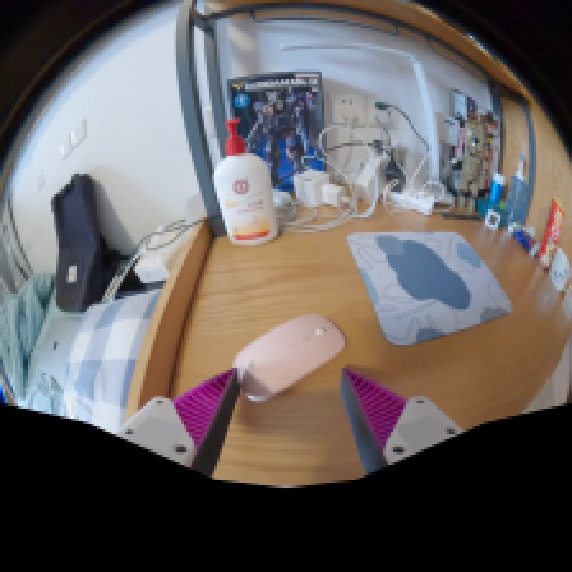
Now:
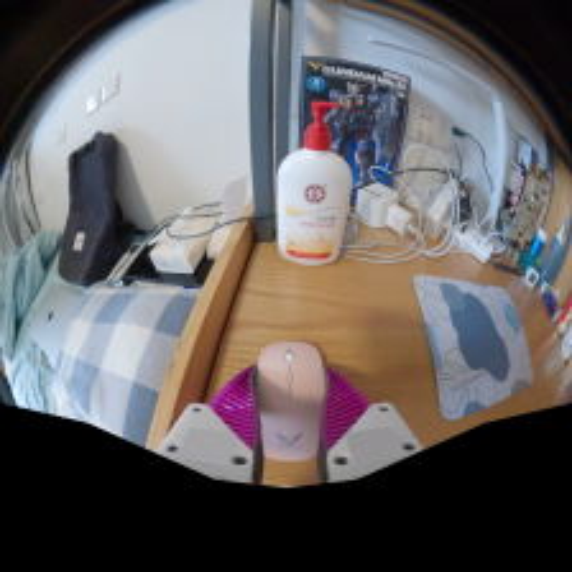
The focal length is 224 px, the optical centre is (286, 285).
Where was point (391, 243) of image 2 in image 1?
[328, 215]
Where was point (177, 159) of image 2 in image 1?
[146, 187]
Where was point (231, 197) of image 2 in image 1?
[191, 210]
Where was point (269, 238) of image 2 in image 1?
[223, 232]
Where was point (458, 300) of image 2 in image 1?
[396, 246]
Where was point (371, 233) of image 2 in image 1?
[310, 212]
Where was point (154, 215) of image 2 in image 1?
[134, 240]
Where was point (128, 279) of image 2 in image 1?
[120, 295]
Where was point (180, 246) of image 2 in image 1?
[158, 256]
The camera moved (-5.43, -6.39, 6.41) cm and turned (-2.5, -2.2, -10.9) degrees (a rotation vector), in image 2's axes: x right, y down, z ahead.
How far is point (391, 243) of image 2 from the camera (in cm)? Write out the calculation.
Same point in image 1: (328, 215)
Lens distortion: too large to triangulate
Depth by eye ≈ 34.3 cm
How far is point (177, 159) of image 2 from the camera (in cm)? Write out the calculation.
Same point in image 1: (146, 187)
Lens distortion: too large to triangulate
Depth by eye ≈ 45.7 cm
